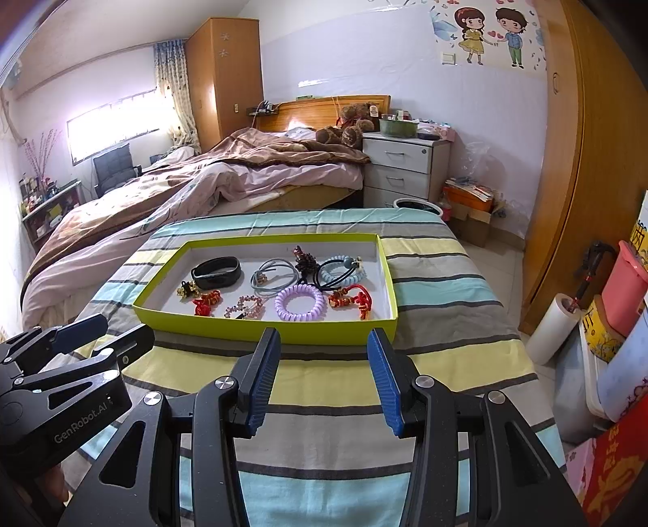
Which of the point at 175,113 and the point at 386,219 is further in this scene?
the point at 175,113

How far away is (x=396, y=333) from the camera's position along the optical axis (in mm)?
222

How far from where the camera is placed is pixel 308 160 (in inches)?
44.59

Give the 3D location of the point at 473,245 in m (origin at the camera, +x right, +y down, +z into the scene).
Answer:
(0.909, -0.163, 1.293)

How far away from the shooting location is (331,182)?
114.1 centimetres

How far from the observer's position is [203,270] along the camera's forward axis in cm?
30.3

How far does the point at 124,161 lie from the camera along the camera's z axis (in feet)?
5.807

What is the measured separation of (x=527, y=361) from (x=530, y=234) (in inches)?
52.79

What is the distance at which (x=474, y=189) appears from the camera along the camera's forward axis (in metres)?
1.191

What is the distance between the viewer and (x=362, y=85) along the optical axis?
1.457 metres

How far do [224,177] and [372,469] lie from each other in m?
0.913

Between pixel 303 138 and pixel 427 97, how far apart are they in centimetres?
92.0

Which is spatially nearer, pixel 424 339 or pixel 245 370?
pixel 245 370

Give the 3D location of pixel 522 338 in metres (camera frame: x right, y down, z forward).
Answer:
(0.804, 0.266, 0.733)

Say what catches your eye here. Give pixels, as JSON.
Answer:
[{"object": "black wristband", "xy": [217, 273]}, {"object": "white roll", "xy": [553, 328]}, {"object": "shallow yellow-green tray", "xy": [259, 331]}, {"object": "pink bin", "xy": [626, 284]}, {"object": "purple coil tie", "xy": [300, 302]}]

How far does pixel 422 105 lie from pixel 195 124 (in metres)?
2.377

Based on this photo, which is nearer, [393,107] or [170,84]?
[393,107]

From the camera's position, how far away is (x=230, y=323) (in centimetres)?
20.5
